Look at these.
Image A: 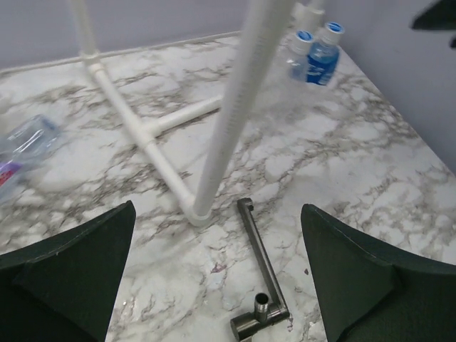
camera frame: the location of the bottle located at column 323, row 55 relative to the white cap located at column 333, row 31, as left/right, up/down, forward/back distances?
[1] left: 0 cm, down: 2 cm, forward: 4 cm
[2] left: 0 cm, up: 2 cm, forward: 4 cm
1
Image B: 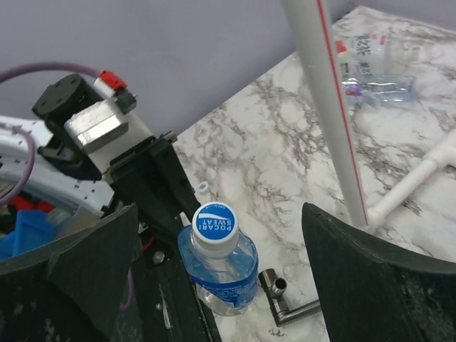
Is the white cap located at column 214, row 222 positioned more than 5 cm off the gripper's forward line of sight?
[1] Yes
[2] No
2
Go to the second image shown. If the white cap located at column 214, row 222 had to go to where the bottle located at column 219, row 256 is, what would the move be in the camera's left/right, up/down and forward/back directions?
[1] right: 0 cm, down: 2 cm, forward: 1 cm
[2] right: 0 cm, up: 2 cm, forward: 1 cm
1
